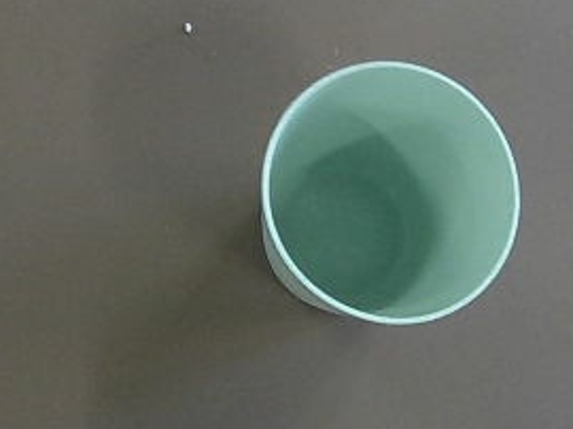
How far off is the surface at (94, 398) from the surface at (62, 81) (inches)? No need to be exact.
4
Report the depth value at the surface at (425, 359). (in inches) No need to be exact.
14
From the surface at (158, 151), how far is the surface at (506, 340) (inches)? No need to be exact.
6
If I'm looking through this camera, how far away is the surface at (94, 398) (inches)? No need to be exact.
13
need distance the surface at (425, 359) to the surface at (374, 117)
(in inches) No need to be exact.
4
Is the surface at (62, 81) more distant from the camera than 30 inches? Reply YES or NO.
NO
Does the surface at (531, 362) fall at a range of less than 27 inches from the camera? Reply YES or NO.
YES
